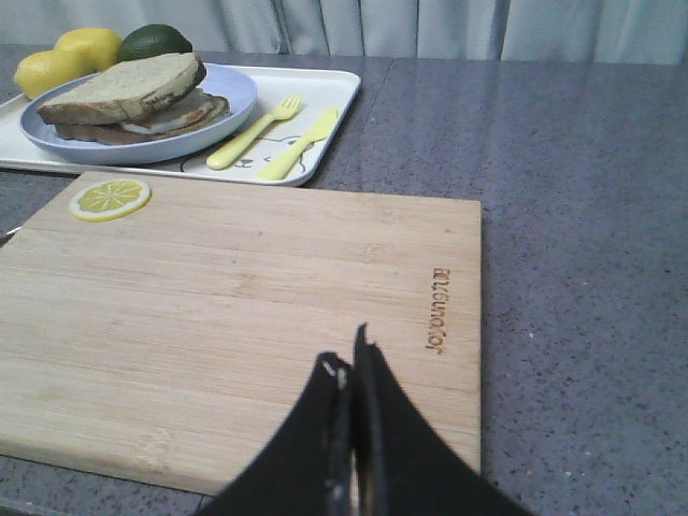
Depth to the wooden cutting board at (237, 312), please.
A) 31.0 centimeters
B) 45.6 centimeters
A)

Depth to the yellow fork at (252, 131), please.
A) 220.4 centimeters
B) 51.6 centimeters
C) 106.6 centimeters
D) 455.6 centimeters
B)

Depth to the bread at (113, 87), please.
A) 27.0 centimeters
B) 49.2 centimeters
B)

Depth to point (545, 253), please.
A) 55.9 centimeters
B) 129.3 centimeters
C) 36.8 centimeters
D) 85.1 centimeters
C)

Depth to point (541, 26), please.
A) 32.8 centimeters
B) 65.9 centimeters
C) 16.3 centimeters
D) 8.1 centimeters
B)

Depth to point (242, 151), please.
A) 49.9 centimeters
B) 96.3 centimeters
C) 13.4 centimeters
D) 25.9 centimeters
A)

